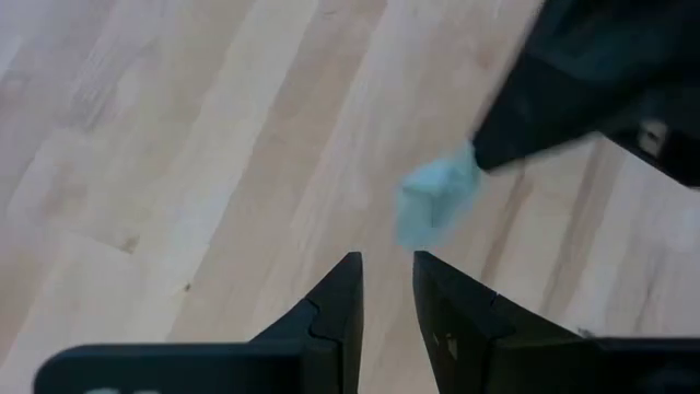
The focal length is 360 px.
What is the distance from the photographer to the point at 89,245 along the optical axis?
0.243 meters

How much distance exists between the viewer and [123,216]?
0.807ft

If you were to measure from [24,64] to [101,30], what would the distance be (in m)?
0.059

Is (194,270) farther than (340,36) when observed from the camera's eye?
No

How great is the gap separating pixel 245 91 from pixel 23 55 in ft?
0.537

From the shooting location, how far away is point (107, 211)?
0.807 ft

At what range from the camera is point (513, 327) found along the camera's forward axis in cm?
6.1

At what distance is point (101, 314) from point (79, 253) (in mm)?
45

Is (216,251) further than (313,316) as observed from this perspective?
Yes

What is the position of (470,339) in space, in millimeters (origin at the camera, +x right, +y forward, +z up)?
(22, 67, -26)

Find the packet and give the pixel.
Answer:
(435,205)

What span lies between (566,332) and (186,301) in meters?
0.239

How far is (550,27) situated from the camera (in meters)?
0.109

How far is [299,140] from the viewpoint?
0.256m

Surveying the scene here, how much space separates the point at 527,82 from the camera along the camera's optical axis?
10.9cm

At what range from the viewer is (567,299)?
25.0 cm

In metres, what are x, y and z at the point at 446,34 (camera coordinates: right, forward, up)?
(0.072, 0.269, 0.127)
